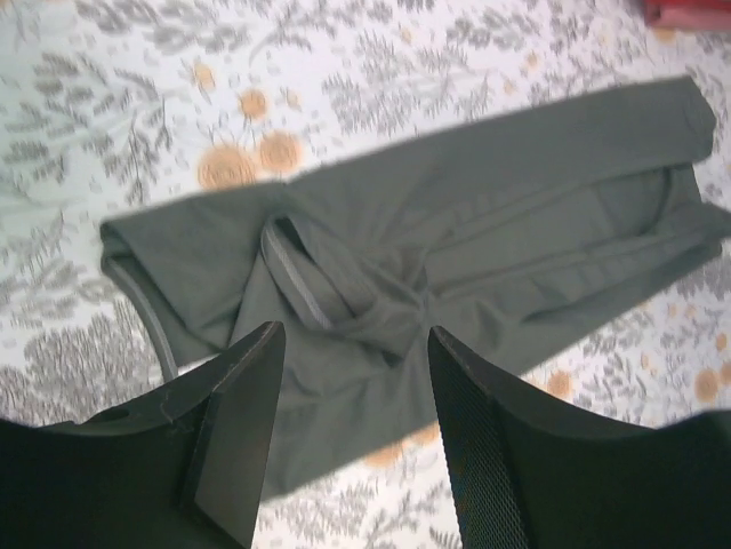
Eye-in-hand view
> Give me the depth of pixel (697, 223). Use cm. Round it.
48 cm.
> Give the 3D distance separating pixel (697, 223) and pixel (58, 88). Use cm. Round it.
60 cm.
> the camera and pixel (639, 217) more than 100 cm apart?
No.
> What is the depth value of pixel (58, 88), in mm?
281 mm.
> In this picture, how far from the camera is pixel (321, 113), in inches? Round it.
13 in.
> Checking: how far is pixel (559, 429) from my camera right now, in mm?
63 mm.
